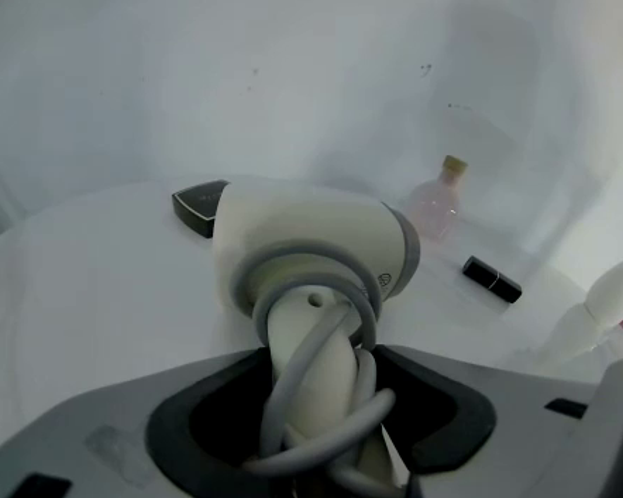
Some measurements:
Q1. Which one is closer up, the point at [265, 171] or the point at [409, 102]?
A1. The point at [409, 102].

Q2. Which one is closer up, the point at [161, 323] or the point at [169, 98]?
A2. The point at [161, 323].

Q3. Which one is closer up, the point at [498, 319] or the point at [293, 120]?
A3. The point at [498, 319].

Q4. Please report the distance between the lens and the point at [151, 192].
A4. 21.0cm.

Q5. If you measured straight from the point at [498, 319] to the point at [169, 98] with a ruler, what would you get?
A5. 53.1cm.

